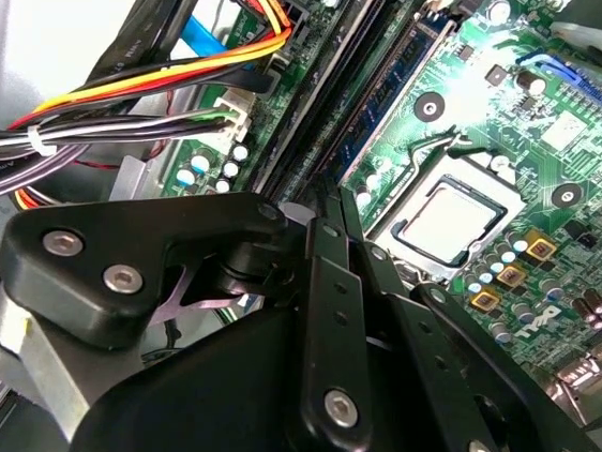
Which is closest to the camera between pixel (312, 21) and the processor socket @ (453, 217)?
pixel (312, 21)
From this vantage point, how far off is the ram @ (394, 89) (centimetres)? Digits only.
15.8
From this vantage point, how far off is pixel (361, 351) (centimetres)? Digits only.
8.0
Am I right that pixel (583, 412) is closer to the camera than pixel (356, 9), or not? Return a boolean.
False
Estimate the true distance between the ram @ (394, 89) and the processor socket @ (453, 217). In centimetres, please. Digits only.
6.4
